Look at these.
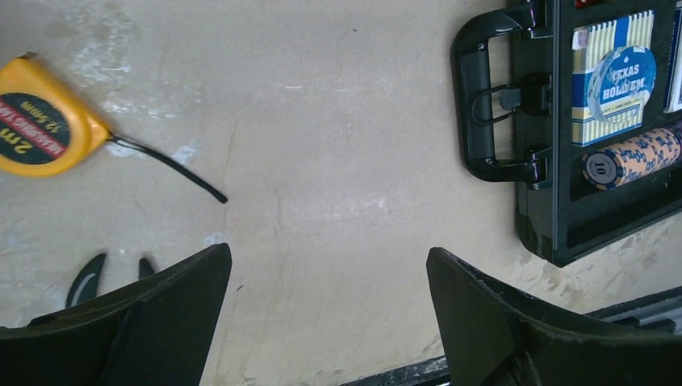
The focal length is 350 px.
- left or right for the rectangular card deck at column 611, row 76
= right
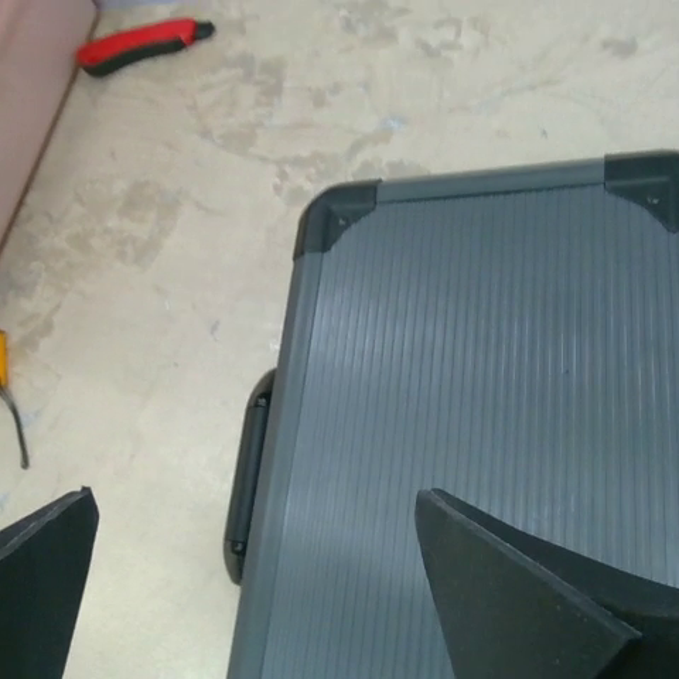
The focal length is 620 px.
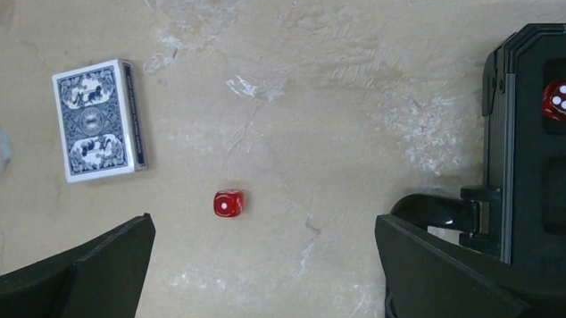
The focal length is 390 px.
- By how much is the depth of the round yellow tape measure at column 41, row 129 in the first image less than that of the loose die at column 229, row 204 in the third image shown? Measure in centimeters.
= 8.4
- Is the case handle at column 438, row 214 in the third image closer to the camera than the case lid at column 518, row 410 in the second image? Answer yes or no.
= yes
